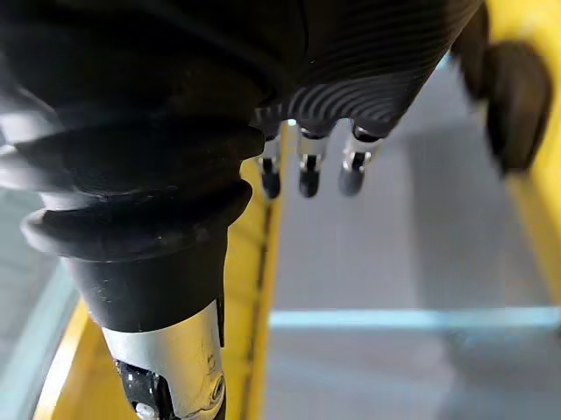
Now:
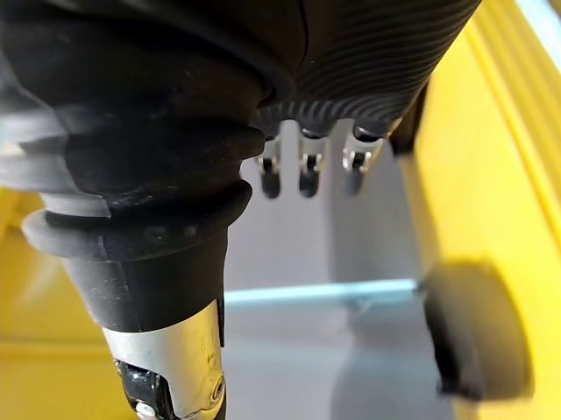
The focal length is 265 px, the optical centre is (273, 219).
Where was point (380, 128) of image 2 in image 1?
on the gripper
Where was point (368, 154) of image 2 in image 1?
on the gripper
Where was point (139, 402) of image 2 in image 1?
on the gripper
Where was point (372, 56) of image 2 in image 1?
on the gripper
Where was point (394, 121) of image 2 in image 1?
on the gripper
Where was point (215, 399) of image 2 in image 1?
on the gripper
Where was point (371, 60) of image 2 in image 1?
on the gripper
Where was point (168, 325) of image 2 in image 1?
on the gripper
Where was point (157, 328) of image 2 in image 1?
on the gripper
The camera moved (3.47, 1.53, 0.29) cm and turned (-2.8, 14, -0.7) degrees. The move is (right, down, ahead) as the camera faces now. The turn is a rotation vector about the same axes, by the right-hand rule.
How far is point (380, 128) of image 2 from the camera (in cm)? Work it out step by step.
Match in image 1: it moves with the camera, so can't triangulate
Estimated depth: about 12.0 cm
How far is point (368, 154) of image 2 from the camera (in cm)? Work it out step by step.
Match in image 1: it moves with the camera, so can't triangulate
Estimated depth: about 15.5 cm
